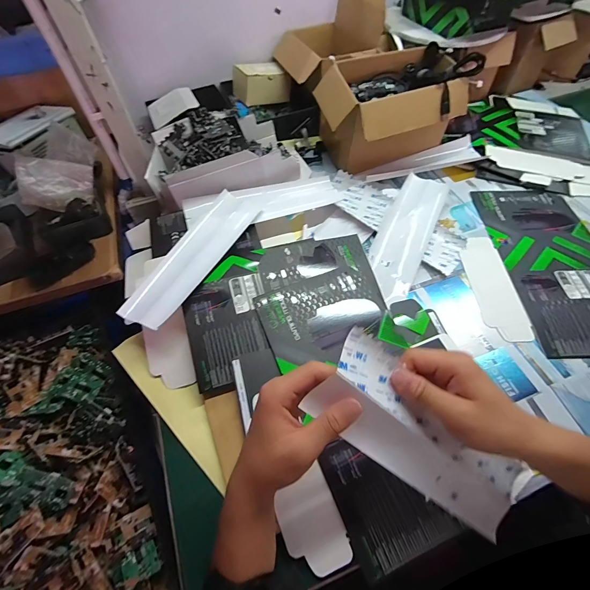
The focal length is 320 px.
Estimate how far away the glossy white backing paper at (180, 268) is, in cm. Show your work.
Opposite edges: (245, 199), (133, 323)
Physical span ≈ 26.8 cm
Apparent span = √((245 - 133)² + (323 - 199)²) = 167 px
Distance = focal length × physical span / apparent span = 320 × 26.8 / 167 = 51.4 cm
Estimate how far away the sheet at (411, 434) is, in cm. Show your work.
Opposite edges: (330, 376), (513, 504)
Physical span ≈ 22.0 cm
Apparent span = √((513 - 330)² + (504 - 376)²) = 223 px
Distance = focal length × physical span / apparent span = 320 × 22.0 / 223 = 31.6 cm
